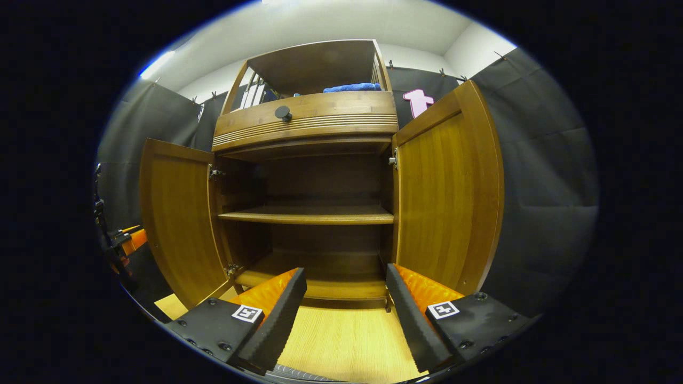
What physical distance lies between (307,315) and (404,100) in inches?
51.20

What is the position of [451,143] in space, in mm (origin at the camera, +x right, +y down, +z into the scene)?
(139, -77, 177)

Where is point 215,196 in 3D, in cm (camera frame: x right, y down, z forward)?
(-42.3, -0.1, 45.8)

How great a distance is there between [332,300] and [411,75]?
61.03 inches

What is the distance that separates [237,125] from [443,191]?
1.935 ft

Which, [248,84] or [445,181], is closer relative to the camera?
[445,181]

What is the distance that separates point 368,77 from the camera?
0.76 metres

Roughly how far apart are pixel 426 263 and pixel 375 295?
0.33 metres

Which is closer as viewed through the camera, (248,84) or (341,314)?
(341,314)

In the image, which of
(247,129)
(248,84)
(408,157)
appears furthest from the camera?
(248,84)

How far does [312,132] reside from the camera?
417 millimetres

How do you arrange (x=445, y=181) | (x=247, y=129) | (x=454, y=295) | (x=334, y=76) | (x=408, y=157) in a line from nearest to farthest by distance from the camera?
(x=454, y=295) < (x=445, y=181) < (x=408, y=157) < (x=247, y=129) < (x=334, y=76)

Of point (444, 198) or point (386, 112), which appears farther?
point (386, 112)

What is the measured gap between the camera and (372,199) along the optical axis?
79.8 cm

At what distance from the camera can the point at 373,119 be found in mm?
406

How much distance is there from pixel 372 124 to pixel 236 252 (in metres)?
0.69

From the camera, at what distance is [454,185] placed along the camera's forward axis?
182mm

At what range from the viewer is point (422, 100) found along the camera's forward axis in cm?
81.7

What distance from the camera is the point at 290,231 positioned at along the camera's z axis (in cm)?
85.4

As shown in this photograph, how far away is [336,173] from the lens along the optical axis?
810 millimetres

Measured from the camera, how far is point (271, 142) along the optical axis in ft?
1.43

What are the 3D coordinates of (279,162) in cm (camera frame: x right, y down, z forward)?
(-32.7, -19.5, 82.7)

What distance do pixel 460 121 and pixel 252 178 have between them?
775 mm
